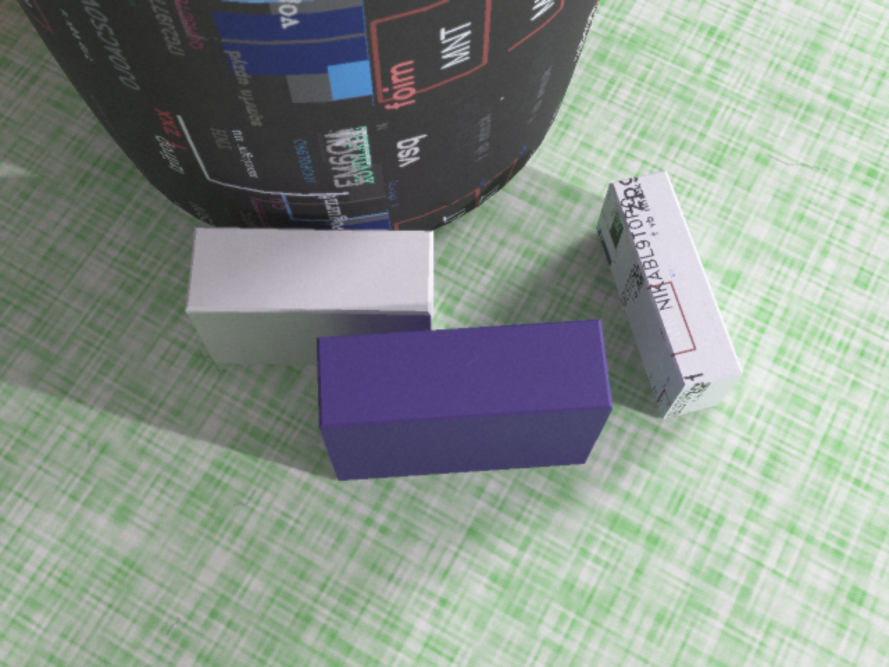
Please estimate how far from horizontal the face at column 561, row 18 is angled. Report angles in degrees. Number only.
87
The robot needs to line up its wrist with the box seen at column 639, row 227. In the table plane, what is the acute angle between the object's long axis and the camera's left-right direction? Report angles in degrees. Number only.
75
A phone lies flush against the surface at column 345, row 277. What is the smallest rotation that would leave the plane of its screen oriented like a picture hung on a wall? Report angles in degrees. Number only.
90
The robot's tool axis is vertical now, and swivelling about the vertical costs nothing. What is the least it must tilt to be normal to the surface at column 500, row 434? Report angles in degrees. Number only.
90
